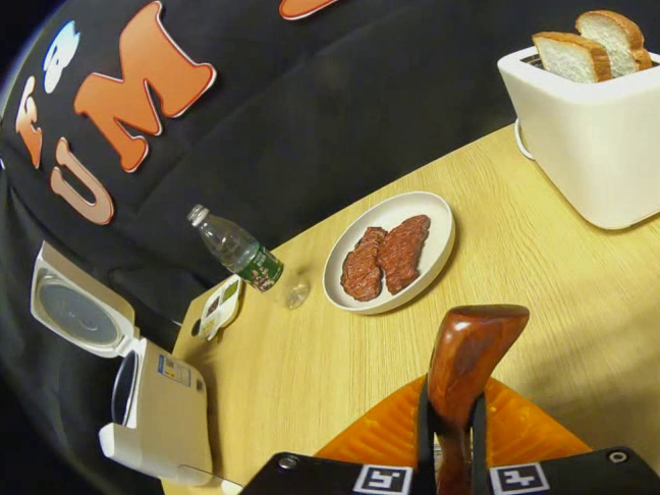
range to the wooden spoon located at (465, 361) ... 0.091 m
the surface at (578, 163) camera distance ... 0.194 m
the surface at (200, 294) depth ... 0.969 m
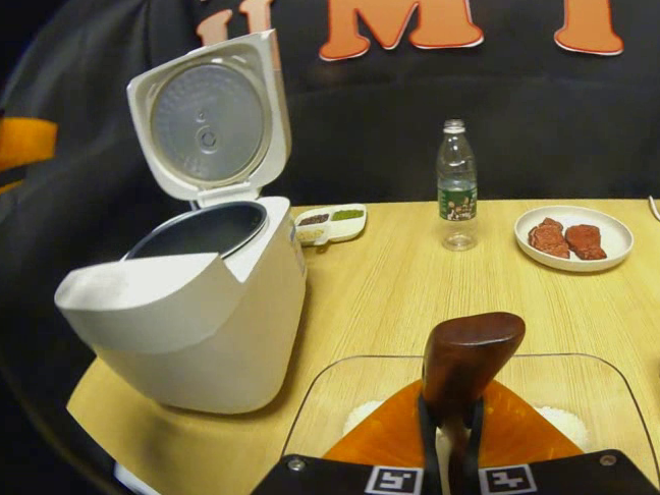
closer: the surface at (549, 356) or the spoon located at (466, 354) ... The spoon located at (466, 354)
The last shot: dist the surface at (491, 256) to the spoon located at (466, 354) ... 0.437 m
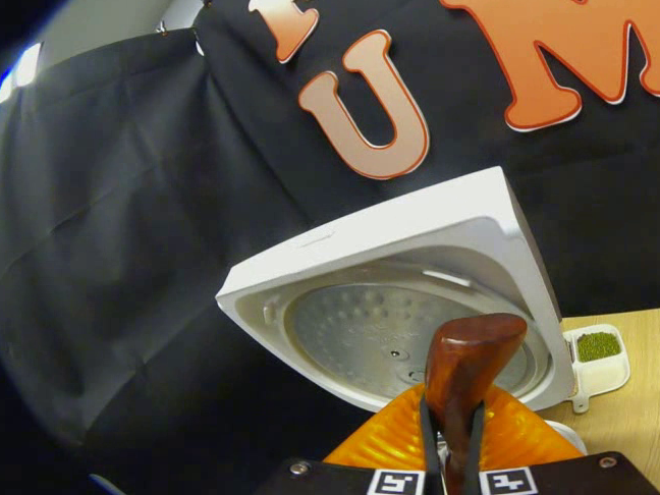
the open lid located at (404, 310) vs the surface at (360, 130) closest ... The open lid located at (404, 310)
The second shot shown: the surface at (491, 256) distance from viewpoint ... 0.463 m
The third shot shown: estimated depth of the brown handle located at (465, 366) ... 0.085 m
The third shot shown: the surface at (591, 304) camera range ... 0.467 m
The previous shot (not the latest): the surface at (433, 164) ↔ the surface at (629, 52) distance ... 0.560 m
